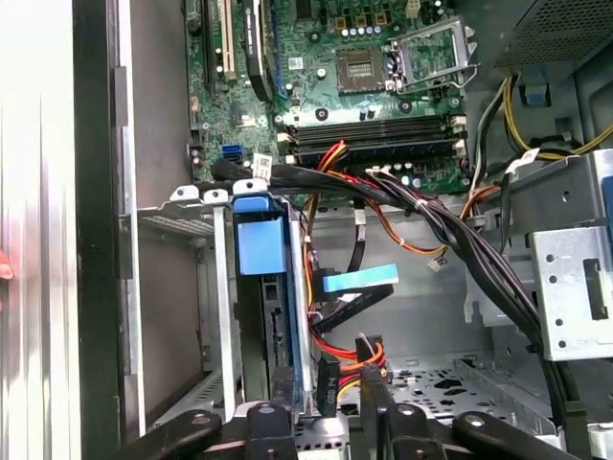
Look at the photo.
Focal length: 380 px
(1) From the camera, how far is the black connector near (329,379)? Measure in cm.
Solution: 17.7
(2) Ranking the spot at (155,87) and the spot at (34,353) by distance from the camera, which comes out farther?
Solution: spot at (34,353)
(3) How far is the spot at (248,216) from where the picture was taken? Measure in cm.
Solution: 19.6
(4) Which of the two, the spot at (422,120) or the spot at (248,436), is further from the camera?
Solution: spot at (422,120)
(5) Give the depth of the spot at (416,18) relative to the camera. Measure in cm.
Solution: 34.4
